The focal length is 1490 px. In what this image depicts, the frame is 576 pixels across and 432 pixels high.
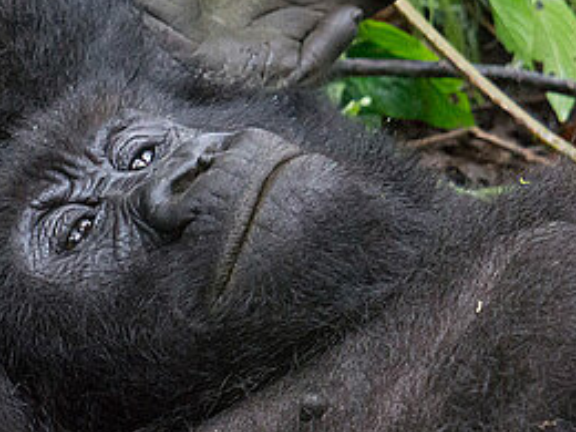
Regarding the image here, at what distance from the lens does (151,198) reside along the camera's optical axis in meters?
2.18

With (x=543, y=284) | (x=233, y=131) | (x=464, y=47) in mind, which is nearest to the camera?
(x=543, y=284)

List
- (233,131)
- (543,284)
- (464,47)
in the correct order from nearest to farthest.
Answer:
(543,284) < (233,131) < (464,47)

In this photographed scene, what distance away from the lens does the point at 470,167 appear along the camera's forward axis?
328cm

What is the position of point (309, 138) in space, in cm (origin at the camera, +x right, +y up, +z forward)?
(4, 13, 248)

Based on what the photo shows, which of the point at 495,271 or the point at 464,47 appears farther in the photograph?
the point at 464,47

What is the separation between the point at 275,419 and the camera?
211 cm

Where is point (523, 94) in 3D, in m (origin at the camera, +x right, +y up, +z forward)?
(0.56, 0.29, 3.55)

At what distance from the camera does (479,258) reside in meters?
2.20

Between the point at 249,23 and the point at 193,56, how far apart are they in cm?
15

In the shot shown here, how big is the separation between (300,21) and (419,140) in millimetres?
735

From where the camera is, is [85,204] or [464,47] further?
[464,47]

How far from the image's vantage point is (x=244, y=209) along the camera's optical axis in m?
2.16

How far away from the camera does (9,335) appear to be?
2245 mm

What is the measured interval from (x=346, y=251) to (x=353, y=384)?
21 cm

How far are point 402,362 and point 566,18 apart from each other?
4.39ft

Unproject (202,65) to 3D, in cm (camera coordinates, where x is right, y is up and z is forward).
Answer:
(-15, 26, 257)

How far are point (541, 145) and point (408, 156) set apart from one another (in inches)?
33.9

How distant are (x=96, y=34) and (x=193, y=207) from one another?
1.61ft

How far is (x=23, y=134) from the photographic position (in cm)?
236

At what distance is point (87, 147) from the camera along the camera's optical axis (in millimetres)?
2364

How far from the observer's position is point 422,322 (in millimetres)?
2140

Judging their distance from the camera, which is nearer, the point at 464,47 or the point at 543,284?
the point at 543,284
